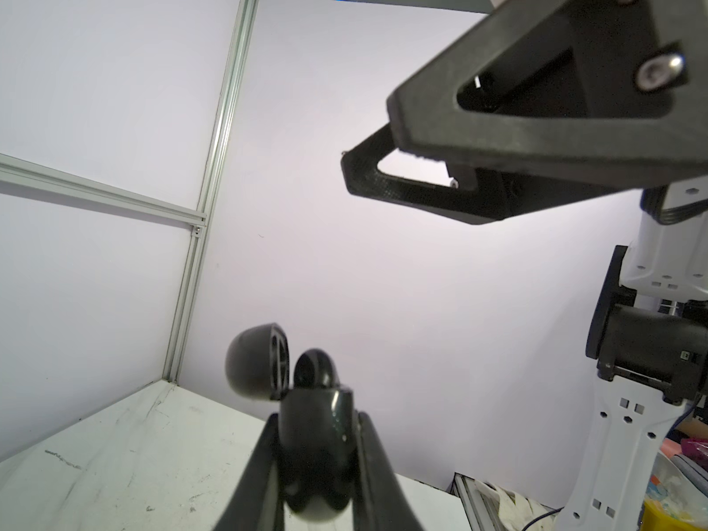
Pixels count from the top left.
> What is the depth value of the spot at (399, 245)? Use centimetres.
70.1 cm.
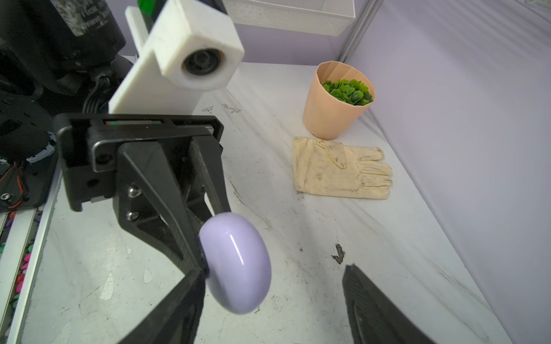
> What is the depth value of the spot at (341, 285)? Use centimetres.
32.7 cm.
